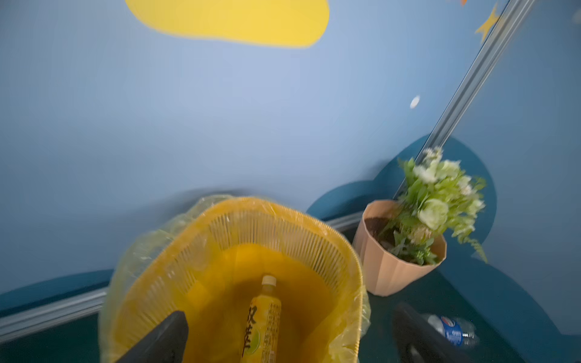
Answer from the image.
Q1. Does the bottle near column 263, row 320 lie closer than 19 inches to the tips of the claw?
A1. yes

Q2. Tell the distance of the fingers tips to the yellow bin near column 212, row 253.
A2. approximately 9.6 inches

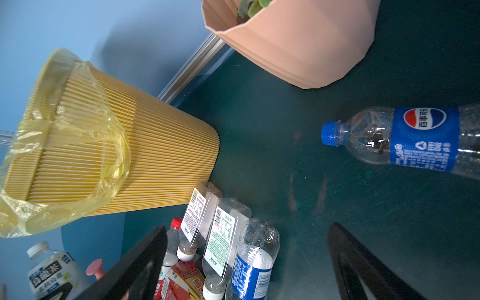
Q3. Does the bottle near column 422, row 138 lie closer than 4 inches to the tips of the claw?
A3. no

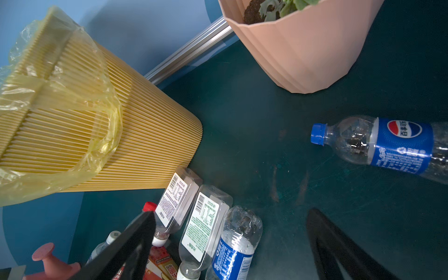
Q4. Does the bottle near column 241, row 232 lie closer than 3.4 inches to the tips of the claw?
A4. no

